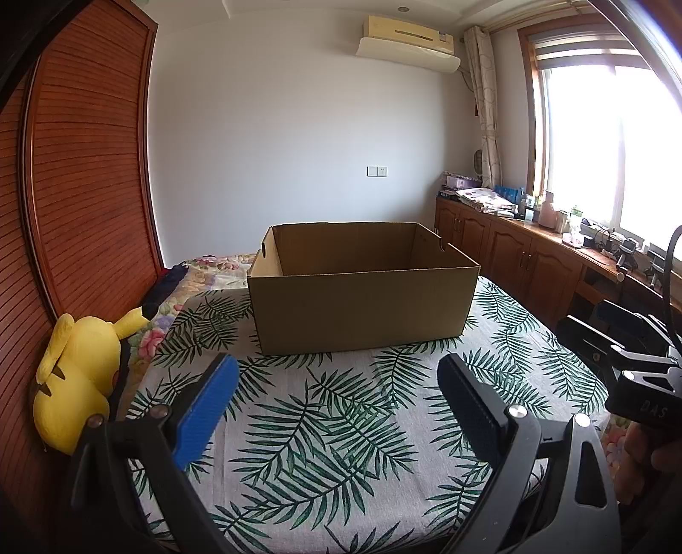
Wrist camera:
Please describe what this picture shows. The picture shows a room in which an open cardboard box rests on a leaf-patterned cloth, with gripper jaws in the foreground, a plush toy on the left, and a cluttered wooden cabinet beneath a bright window on the right.
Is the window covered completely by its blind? No, the blind is raised and daylight is coming through the window.
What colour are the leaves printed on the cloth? Dark green
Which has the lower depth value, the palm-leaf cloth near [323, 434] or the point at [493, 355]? The nearer one is the palm-leaf cloth near [323, 434].
